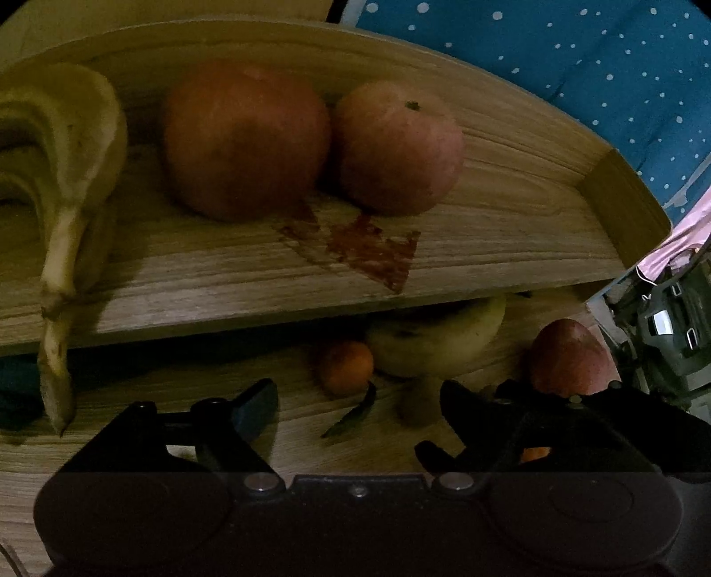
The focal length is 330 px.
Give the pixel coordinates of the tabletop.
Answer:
[187,399]

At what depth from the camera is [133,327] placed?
0.314 ft

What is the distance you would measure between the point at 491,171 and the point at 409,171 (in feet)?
0.406

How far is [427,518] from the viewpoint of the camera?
5.0 centimetres

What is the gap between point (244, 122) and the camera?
88mm

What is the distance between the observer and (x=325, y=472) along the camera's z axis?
15.4 centimetres

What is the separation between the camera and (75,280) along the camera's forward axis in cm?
7.5

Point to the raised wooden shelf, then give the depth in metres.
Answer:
(488, 248), 0.173 metres

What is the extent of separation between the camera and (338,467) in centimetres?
15.7

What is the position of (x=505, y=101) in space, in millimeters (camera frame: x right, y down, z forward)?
(95, -135, 171)

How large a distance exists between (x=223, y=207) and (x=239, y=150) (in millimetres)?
26

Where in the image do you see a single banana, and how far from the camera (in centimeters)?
(439, 342), 18.2 centimeters

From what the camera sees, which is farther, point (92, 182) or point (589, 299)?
point (589, 299)

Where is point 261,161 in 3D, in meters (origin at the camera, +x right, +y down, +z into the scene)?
(-0.032, -0.048, 0.099)

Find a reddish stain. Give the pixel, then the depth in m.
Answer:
(373, 252), 0.143 m

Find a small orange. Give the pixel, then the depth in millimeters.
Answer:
(346,365), 162 millimeters

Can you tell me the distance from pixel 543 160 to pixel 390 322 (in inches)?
7.70

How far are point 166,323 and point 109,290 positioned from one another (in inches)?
1.07

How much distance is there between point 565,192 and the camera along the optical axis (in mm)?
256

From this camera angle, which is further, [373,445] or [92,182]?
[373,445]

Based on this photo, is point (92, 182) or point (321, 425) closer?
point (92, 182)

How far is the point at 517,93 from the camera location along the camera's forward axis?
166 millimetres

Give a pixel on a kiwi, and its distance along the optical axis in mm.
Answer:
[418, 399], 173 mm
